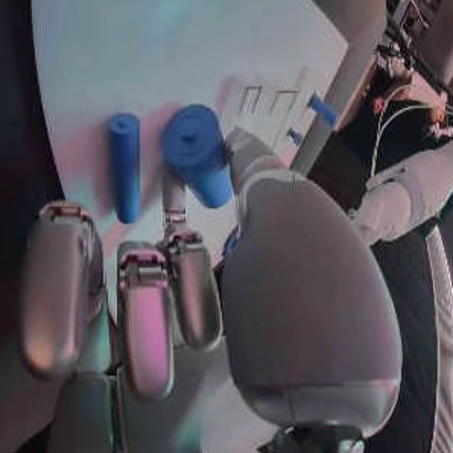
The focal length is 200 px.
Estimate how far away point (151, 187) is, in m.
0.132
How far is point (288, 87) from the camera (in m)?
0.192
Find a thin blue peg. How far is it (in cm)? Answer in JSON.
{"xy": [123, 166], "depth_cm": 8.5}
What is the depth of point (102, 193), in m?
0.102
